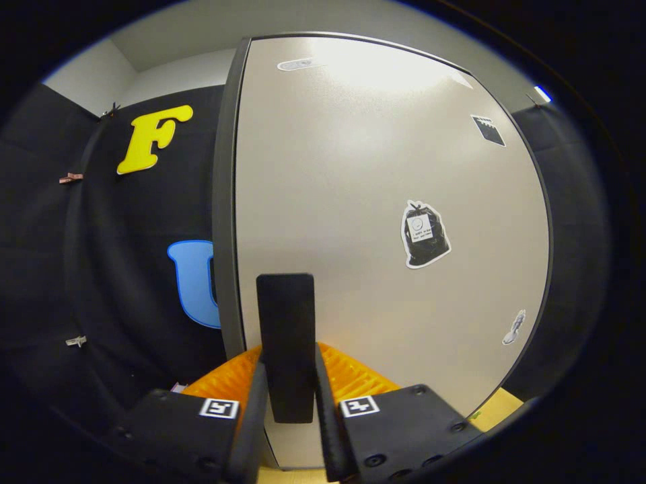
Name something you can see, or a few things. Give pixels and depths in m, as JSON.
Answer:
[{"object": "shoe cabinet door", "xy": [379, 202], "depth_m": 0.154}]

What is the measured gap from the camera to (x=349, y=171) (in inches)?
6.00

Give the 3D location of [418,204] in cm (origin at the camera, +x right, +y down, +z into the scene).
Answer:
(7.5, -3.3, 15.9)

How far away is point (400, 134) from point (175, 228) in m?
0.672

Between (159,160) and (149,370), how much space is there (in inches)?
35.55

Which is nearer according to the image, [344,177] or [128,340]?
[344,177]

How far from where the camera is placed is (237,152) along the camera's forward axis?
5.44 inches

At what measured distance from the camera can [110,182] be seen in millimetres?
518

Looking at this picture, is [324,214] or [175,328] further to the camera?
[175,328]

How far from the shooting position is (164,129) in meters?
0.567

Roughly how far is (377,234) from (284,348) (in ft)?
0.344

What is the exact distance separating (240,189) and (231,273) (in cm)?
6.6

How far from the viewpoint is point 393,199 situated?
156mm

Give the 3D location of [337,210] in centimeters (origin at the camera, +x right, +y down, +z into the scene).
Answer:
(1.0, -2.4, 15.0)

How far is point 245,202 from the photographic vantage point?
13.9 cm

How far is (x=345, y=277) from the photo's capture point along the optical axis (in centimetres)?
14.9

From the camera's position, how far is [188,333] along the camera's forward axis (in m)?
0.548
